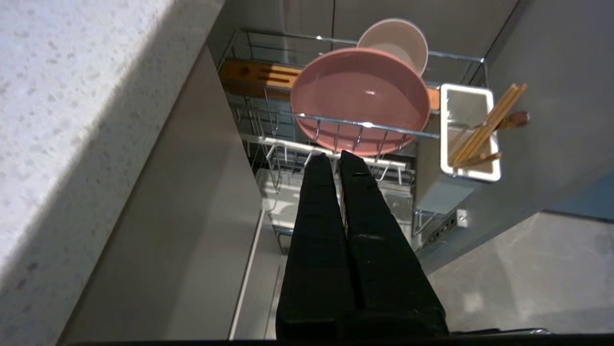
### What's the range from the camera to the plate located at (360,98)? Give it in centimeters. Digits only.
48.8

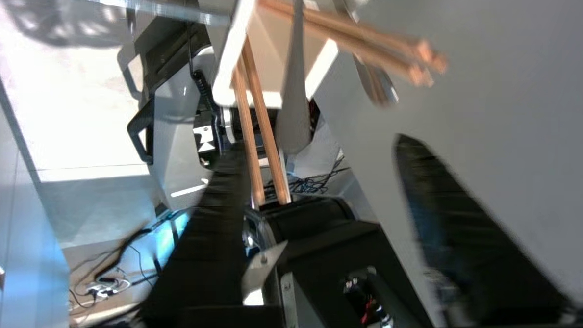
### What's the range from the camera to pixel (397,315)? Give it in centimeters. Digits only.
40.8

